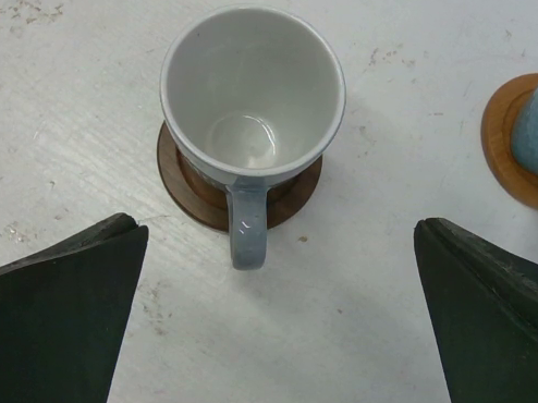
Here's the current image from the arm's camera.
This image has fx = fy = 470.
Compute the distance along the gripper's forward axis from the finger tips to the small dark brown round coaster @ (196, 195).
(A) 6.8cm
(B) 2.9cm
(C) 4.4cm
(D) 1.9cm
A
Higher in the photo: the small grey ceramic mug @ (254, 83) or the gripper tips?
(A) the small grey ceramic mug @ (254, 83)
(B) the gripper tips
A
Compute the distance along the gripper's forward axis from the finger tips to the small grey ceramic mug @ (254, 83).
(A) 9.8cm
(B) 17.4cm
A
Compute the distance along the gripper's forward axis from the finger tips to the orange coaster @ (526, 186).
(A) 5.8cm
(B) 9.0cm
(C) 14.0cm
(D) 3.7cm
B
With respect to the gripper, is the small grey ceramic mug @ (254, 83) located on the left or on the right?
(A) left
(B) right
A
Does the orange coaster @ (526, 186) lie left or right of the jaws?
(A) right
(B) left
A
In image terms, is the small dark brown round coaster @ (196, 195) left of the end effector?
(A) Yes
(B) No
A
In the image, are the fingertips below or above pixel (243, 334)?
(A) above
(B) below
A
